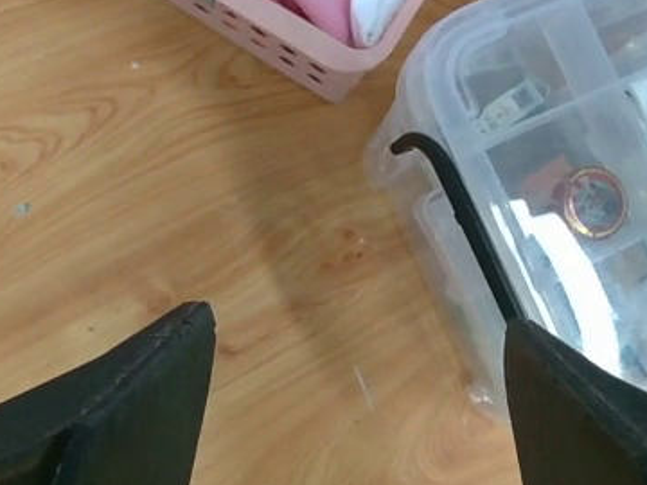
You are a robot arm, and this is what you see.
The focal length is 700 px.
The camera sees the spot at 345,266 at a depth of 33.5 centimeters.
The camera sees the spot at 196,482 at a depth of 31.8 centimeters.
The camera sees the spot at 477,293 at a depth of 21.4 centimeters.
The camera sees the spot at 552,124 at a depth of 21.8 centimeters.
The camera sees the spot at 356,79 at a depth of 29.7 centimeters.
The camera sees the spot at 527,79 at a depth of 21.8 centimeters.
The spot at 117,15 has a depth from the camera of 33.4 centimeters.
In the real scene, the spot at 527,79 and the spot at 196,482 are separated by 22.3 centimeters, point to point.
